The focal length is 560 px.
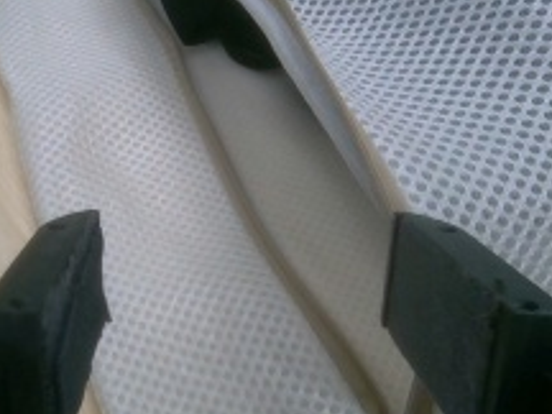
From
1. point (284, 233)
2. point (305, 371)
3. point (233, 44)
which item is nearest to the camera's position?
point (305, 371)

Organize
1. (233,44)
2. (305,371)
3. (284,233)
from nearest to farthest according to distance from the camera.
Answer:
(305,371)
(284,233)
(233,44)

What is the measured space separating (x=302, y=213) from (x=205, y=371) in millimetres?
64

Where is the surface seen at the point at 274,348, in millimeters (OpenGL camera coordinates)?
(-1, -43, -169)

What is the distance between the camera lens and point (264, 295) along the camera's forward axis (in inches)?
7.11

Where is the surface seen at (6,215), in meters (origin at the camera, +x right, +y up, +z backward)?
(-0.098, -0.003, -0.190)

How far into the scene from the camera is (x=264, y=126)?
8.46 inches

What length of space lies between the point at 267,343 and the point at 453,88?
92 millimetres

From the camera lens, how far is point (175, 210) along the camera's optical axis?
7.84 inches

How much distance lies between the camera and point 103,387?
0.166 metres

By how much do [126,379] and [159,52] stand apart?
138 millimetres

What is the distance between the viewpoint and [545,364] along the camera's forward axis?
0.245 ft

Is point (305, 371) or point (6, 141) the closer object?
point (305, 371)

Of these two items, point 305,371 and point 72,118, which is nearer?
point 305,371

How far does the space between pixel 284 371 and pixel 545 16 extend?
0.124 metres

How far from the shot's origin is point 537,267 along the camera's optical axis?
0.479 ft

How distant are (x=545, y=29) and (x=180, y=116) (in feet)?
0.413

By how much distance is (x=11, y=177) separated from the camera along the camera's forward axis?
0.199 m

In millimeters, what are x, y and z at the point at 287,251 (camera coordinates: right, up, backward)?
(3, -15, -191)

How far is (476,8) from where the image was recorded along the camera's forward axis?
0.564ft

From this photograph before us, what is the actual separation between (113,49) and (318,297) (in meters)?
0.138

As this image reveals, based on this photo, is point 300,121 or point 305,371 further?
point 300,121

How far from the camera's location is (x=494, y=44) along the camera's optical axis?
6.62 inches
